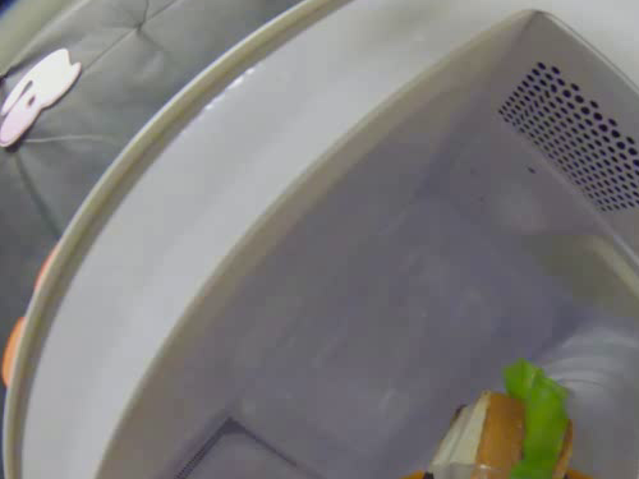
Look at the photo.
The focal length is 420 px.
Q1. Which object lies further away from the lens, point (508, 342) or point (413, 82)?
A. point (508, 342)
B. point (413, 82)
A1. A

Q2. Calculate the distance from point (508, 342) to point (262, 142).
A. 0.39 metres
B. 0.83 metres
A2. A

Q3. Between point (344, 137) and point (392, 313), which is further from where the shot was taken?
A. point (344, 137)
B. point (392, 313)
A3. B

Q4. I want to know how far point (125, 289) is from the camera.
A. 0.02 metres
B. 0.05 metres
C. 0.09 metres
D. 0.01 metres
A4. C

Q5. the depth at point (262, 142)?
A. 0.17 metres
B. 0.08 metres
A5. B

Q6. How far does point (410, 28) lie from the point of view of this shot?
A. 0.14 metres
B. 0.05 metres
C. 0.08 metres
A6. C

